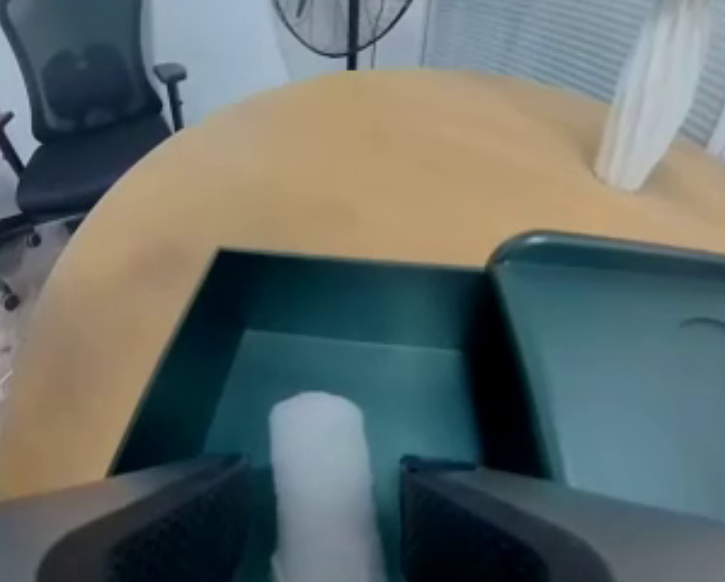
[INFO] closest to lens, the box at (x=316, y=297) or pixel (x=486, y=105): box at (x=316, y=297)
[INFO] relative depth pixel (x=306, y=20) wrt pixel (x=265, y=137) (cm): 69.4
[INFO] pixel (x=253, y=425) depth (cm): 14.9
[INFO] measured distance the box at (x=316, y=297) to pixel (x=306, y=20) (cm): 128.3
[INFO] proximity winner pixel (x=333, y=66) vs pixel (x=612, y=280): pixel (x=612, y=280)
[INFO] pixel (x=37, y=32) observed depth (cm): 80.4
